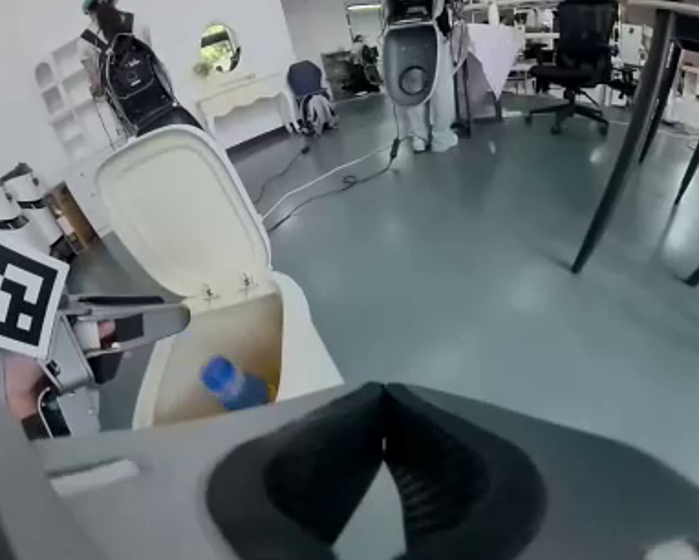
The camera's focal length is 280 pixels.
Input: Where in the image can you see the bin?
Output: column 304, row 348
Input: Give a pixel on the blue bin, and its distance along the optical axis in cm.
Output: I can't find the blue bin in this picture.
Input: What's the distance to the spot at pixel column 562, row 123 from the camera position? Roughly is fine.
Output: approx. 159 centimeters
